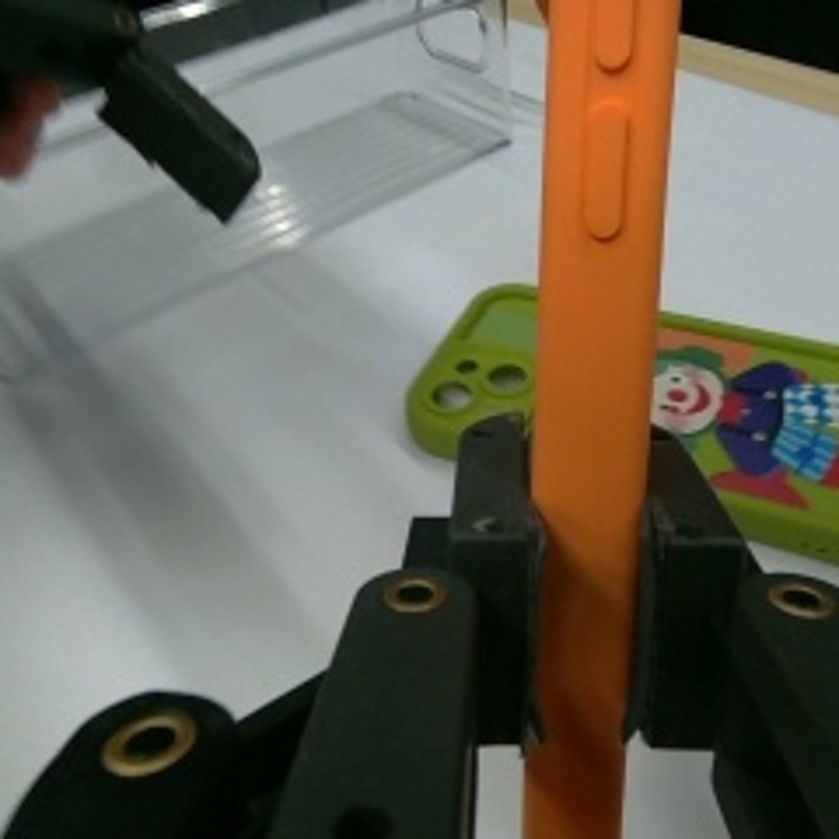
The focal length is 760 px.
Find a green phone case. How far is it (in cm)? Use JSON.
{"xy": [777, 428], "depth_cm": 21.3}
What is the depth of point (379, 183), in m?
0.356
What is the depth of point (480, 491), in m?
0.081
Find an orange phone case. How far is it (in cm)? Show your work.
Pixel: (596, 316)
Endpoints: (533, 417), (649, 420)
Span in the image = √((649 - 533)² + (420 - 417)²) = 116 px
True span ≈ 1.1 cm
Depth = focal length × true span / span in the image = 760 × 1.1 / 116 = 7.2 cm
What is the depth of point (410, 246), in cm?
31.6
